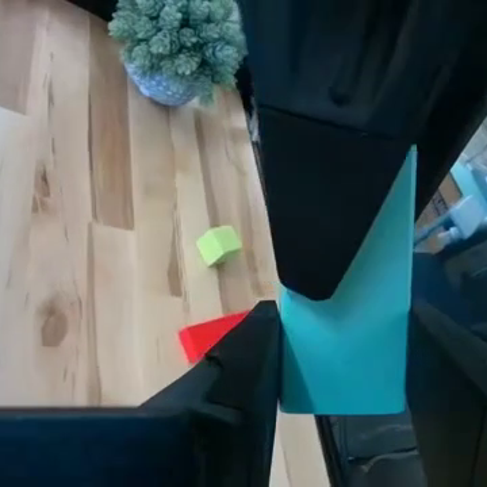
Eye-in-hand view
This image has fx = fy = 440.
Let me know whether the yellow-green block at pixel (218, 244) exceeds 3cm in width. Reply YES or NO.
YES

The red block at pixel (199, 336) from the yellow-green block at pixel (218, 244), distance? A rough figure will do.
10cm

